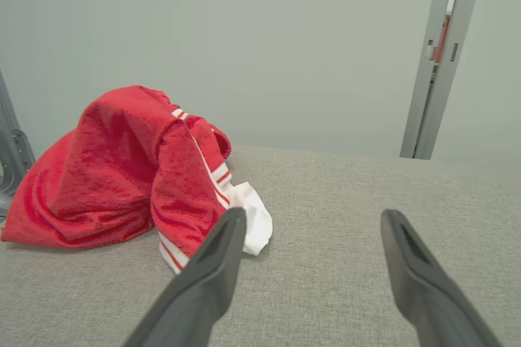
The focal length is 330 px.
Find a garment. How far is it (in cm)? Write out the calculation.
Pixel: (131, 175)
Endpoints: (40, 157), (259, 197)
Size in pixels = sqrt((259 - 40)^2 + (197 - 157)^2) = 223 px
Actual size: about 20.0 cm
Depth = focal length * actual size / size in pixels = 330 * 20.0 / 223 = 29.6 cm
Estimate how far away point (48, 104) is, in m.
0.79
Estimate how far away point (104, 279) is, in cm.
25.2
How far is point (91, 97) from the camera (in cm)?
77.5
